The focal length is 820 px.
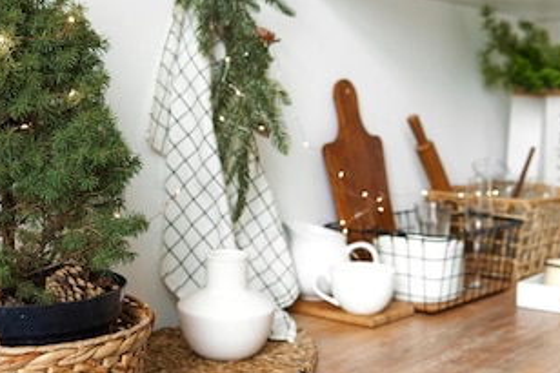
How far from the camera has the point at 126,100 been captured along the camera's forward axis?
1.21 metres

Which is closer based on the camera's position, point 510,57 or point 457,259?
point 457,259

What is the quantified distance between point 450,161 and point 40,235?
1.38 meters

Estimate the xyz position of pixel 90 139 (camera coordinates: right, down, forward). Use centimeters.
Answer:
(-18, -4, 77)

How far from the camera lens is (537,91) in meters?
2.04

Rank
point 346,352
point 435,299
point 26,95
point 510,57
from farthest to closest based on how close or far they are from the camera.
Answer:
1. point 510,57
2. point 435,299
3. point 346,352
4. point 26,95

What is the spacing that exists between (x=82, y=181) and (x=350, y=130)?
3.01 ft

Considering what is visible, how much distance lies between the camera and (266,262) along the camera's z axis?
53.8 inches

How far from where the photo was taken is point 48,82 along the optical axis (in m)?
0.79

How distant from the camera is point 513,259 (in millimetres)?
1647

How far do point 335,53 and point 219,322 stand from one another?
72 cm

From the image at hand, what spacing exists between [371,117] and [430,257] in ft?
1.31

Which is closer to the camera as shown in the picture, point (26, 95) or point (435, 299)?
point (26, 95)

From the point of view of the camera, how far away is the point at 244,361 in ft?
3.67

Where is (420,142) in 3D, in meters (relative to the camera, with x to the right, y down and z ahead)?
(0.31, -0.10, 1.84)

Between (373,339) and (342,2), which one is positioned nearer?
(373,339)

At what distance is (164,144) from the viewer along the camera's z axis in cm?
125

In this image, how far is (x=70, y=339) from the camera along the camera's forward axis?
75 cm

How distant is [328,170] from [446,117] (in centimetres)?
54

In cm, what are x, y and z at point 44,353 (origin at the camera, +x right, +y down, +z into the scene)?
(-20, 14, 71)

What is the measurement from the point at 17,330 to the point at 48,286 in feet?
0.25

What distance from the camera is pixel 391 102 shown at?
1.79 m

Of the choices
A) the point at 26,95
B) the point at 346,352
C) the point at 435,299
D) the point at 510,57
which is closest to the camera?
the point at 26,95
